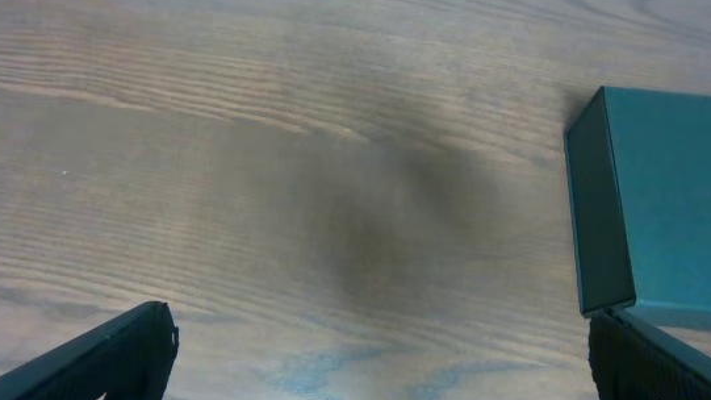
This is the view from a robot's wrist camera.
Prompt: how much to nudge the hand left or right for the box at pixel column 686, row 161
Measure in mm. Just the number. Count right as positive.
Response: 233

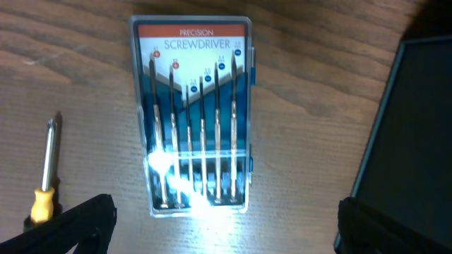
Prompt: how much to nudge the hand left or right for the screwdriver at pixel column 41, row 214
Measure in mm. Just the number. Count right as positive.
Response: -128

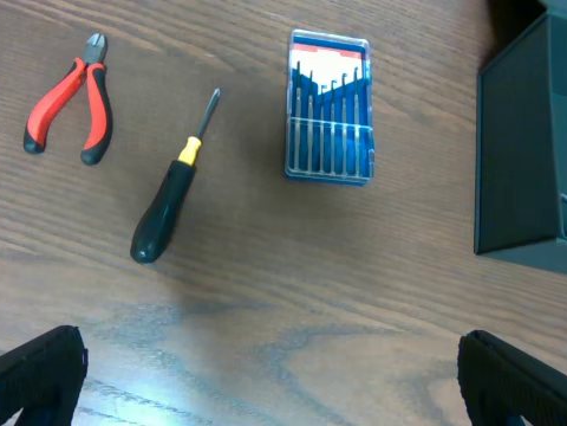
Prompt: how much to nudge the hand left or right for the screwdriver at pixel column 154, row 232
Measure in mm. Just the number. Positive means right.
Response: -82

